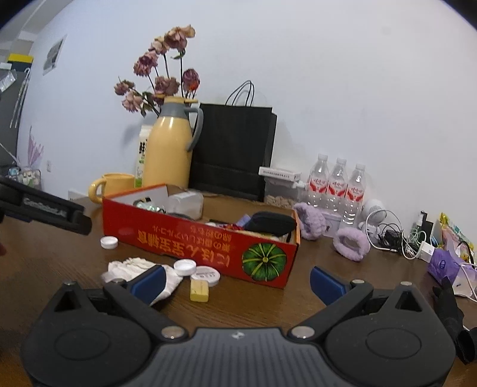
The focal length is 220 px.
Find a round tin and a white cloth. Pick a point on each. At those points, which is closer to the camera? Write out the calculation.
Round tin: pixel (206, 275), depth ≈ 28.2 cm
White cloth: pixel (131, 266), depth ≈ 23.2 cm
Comparison: 23.2 < 28.2
Answer: white cloth
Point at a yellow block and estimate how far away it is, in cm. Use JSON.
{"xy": [199, 291], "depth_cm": 24.2}
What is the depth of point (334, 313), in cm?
6.5
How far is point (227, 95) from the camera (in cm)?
71.7
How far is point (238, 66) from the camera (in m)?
0.68
